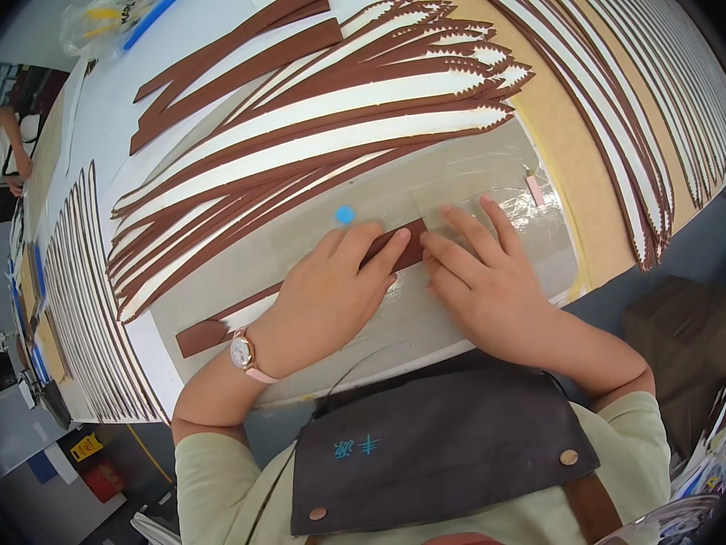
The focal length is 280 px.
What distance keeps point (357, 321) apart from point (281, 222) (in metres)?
0.131

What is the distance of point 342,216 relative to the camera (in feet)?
0.852

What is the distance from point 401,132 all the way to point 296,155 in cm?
9.6

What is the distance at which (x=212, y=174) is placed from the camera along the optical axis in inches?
9.18

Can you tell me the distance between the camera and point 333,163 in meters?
0.250

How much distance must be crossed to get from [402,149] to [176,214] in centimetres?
24.8

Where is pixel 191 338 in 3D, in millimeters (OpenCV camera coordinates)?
(-234, 89, 322)

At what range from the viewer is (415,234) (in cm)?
25.2

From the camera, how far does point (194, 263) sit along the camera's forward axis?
30.0 cm

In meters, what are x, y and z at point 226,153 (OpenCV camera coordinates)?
(-0.131, -0.116, 0.229)

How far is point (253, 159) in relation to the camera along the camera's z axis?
228 millimetres

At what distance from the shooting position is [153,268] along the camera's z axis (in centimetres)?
29.0

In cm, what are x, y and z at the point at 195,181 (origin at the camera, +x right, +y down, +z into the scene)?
(-16.9, -9.3, 23.7)

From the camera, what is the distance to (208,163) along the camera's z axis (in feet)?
0.768

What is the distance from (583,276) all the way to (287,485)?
34.4 centimetres

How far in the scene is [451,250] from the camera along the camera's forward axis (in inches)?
8.17
